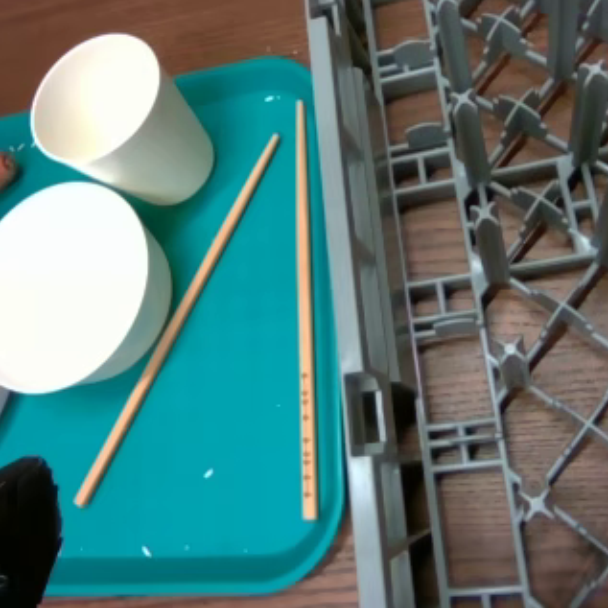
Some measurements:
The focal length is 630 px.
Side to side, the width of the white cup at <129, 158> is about 7.0cm.
